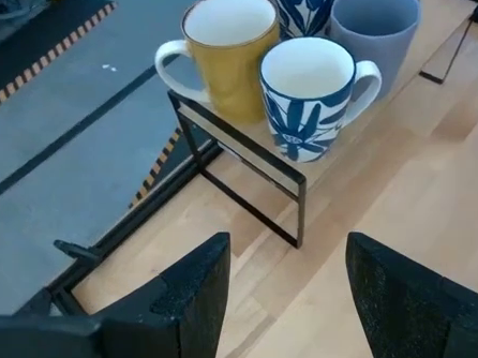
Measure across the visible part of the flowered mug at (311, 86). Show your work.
True size ≈ 9.7 cm
Edges: (271, 129), (345, 50)
Apparent size = √((345 − 271)² + (129 − 50)²) = 108 px
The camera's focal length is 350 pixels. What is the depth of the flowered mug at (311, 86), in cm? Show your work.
Depth = focal length × true size / apparent size = 350 × 9.7 / 108 = 31.4 cm
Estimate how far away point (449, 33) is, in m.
0.462
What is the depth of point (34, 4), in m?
2.314
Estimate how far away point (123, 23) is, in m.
2.184
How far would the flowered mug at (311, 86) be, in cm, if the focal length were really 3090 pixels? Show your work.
Depth = focal length × true size / apparent size = 3090 × 9.7 / 108 = 277.5 cm
